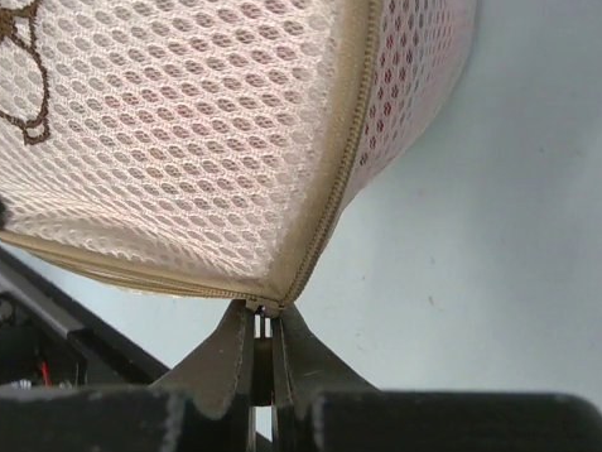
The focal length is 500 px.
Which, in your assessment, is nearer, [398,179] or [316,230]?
[316,230]

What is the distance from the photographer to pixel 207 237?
0.391ft

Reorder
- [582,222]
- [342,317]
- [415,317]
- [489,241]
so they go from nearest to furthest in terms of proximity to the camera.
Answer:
[582,222] → [489,241] → [415,317] → [342,317]

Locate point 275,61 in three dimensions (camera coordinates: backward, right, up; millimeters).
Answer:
(-97, -5, 32)

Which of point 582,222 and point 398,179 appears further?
point 398,179

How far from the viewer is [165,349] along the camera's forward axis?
400mm

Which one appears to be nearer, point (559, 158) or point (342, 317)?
point (559, 158)

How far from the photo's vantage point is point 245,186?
11.0 centimetres

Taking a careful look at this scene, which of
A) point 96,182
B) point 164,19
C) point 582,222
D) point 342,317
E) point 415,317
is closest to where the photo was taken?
point 164,19

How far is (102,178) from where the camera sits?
122 mm

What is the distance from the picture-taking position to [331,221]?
11.3 centimetres

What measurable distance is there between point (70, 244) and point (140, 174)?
0.041 m

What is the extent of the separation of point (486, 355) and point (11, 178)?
8.50 inches

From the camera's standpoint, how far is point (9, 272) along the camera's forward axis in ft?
1.917

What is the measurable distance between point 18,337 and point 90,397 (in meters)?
0.569

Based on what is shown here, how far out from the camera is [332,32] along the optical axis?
94 mm

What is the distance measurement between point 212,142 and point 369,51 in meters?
0.037

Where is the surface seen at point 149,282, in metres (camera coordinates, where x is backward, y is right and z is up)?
(-0.133, -0.042, -0.015)

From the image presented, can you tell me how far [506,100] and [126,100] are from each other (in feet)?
0.595

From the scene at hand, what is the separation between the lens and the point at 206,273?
0.406 ft

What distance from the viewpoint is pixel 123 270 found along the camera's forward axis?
135 millimetres

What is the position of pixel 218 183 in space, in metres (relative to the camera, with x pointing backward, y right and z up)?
(-0.111, -0.019, 0.010)
